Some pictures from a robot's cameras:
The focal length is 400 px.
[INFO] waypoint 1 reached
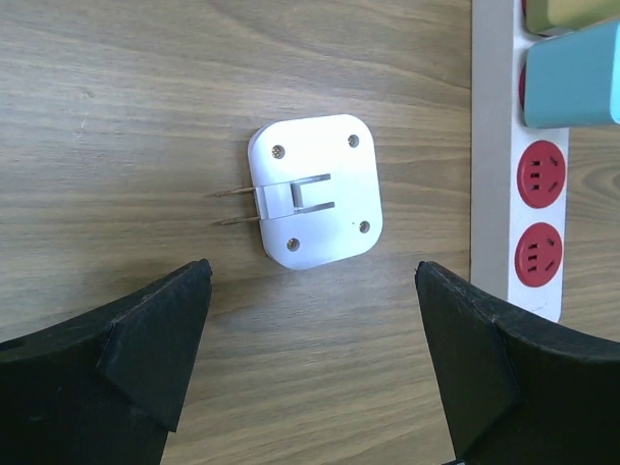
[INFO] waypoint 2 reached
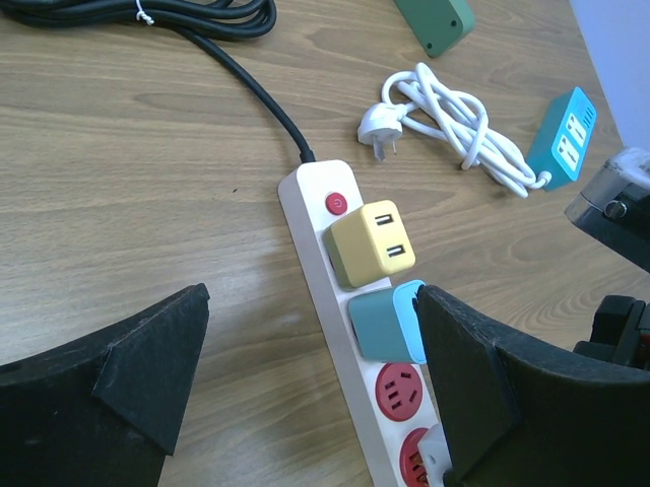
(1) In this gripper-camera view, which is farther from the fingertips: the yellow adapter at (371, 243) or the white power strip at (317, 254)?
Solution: The white power strip.
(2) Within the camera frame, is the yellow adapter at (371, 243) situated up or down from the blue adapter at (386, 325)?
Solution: Up.
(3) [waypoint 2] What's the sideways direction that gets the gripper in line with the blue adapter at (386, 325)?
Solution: Right.
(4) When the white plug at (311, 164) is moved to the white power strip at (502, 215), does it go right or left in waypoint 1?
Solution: Right.
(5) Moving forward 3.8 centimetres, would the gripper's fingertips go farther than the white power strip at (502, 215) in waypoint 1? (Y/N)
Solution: N.
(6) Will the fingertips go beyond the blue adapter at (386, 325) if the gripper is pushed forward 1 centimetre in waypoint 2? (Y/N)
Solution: N.
